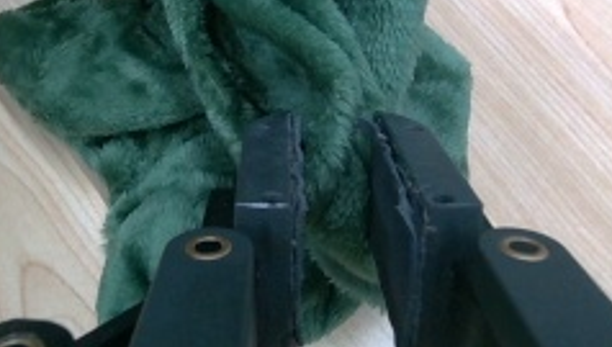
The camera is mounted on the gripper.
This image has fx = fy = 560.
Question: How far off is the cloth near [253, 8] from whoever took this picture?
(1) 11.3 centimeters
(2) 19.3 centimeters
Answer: 1

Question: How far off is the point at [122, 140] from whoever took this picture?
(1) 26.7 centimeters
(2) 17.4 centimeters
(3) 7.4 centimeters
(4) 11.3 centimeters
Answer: 2

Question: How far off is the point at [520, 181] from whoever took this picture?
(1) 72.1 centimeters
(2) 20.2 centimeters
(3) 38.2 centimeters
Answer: 2

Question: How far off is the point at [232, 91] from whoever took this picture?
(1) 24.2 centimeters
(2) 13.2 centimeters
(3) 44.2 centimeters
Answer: 2

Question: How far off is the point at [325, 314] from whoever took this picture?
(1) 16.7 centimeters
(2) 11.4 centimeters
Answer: 1

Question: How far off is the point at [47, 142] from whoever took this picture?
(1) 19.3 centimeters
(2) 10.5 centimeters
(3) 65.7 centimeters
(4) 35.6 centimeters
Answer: 1

